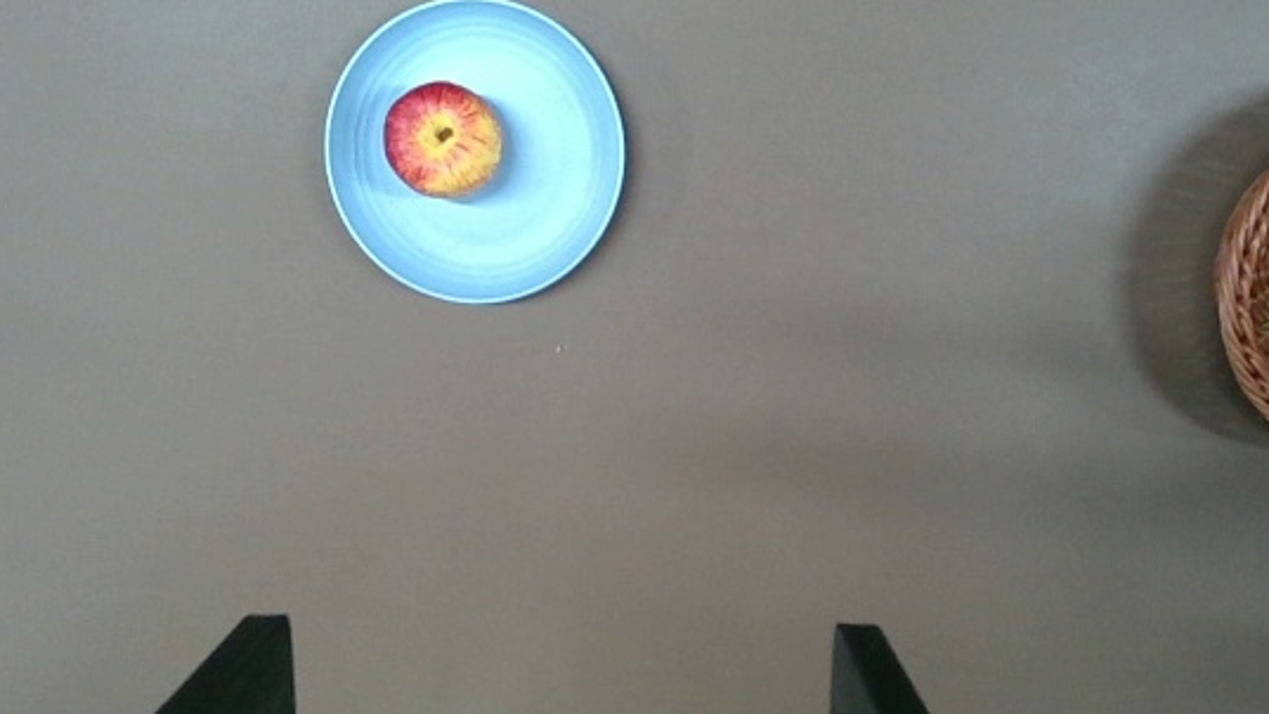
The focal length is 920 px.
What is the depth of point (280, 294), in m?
0.66
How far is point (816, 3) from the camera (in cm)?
60.3
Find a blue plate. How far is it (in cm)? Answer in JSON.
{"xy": [497, 244], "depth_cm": 63.2}
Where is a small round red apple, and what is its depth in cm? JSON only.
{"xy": [443, 143], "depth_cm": 56.7}
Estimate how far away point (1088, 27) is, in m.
0.60
